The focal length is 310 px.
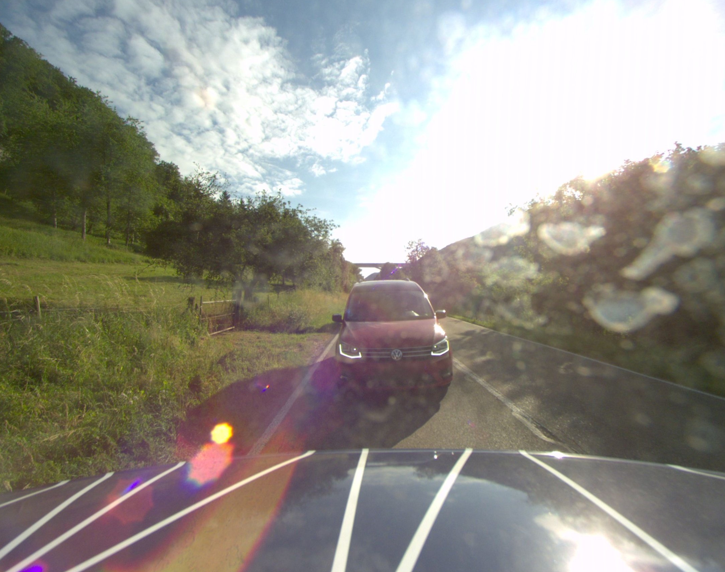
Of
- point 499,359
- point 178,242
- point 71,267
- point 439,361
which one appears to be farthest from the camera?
point 71,267

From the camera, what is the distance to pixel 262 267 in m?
15.8

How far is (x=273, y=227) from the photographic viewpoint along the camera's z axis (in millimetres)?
16507

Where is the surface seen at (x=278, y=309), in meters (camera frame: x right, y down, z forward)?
(-4.34, 1.25, 15.90)

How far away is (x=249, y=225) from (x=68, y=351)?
44.3ft

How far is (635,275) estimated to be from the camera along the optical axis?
996 cm

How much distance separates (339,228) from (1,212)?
177ft

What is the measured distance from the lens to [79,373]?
14.7 ft

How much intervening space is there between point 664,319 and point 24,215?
2966 inches

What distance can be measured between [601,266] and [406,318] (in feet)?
26.6

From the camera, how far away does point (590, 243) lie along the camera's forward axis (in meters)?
10.8

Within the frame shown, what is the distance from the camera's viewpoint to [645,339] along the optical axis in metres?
10.4

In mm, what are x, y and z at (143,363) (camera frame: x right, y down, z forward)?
(-4003, 1413, 5584)

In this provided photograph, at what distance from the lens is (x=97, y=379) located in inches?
179

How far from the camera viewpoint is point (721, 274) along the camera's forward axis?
8090 mm

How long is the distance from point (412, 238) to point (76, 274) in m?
53.1

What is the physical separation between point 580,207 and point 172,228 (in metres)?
18.1

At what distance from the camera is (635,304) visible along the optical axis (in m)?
10.2

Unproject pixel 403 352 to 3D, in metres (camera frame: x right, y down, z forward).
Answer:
(0.57, 0.92, 4.21)

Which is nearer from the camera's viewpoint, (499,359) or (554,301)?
(499,359)

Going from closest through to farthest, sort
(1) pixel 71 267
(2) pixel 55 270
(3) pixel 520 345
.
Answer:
(3) pixel 520 345 < (2) pixel 55 270 < (1) pixel 71 267

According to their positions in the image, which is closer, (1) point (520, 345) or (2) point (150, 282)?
(1) point (520, 345)
